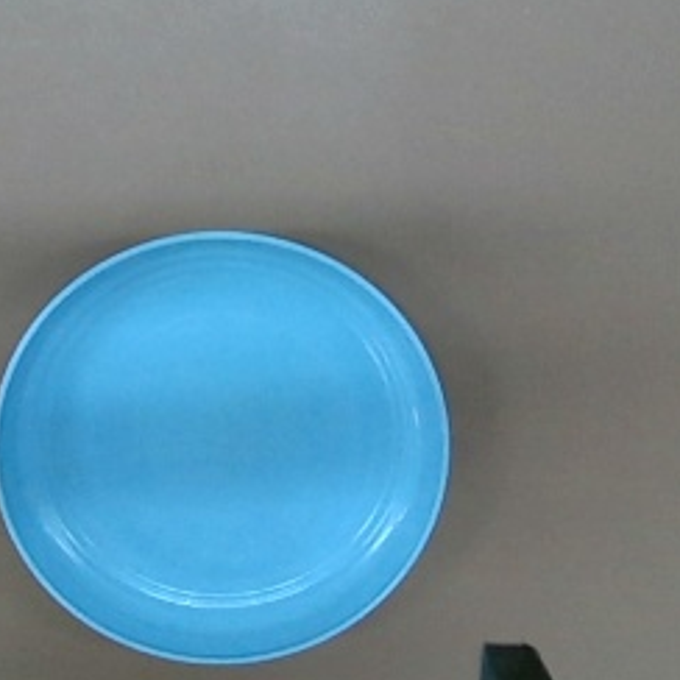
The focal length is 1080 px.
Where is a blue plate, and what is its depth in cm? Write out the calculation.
Position in the image: (224, 433)
Endpoints: (220, 232), (220, 661)
Size in the image = 661 − 232 = 429 px
True size ≈ 19.4 cm
Distance = focal length × true size ÷ size in the image = 1080 × 19.4 ÷ 429 = 48.8 cm
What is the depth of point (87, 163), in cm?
46.5
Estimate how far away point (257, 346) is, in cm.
47.8
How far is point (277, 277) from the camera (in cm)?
46.9
